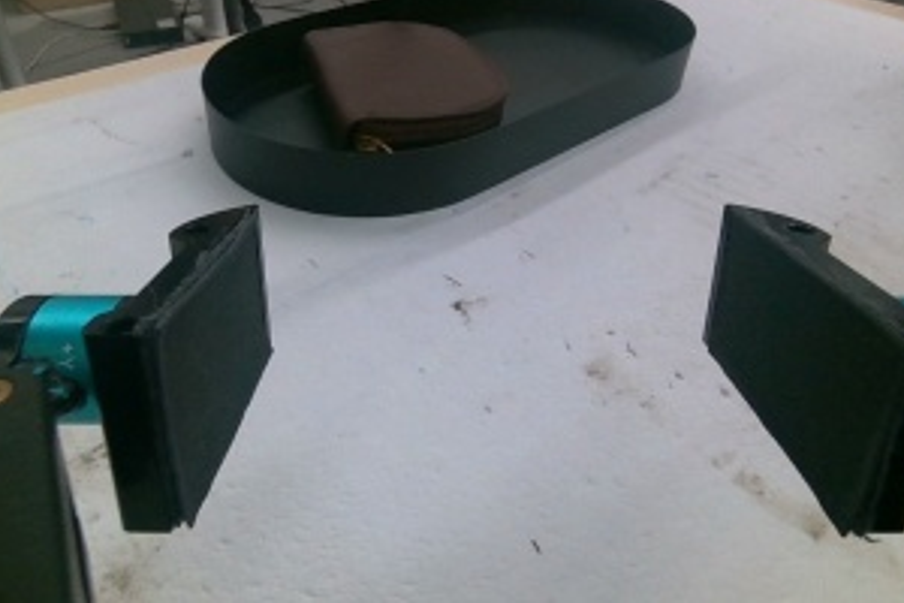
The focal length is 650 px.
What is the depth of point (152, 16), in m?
1.96
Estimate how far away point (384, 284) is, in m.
0.23
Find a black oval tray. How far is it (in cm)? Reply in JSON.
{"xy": [589, 40], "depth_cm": 43.3}
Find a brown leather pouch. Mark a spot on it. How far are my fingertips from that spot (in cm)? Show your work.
Where the fingertips would meet: pixel (490, 278), depth ≈ 11.2 cm
Brown leather pouch: pixel (414, 88), depth ≈ 29.9 cm
Ahead = object depth − fingertip depth = 29.9 − 11.2 = 18.7 cm
Right of the fingertips ≈ -1.7 cm
Down from the fingertips ≈ -7.6 cm
Total distance = √(ahead² + right² + down²) = √(18.7² + (-1.7)² + (-7.6)²) = 20.3 cm
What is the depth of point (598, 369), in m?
0.20
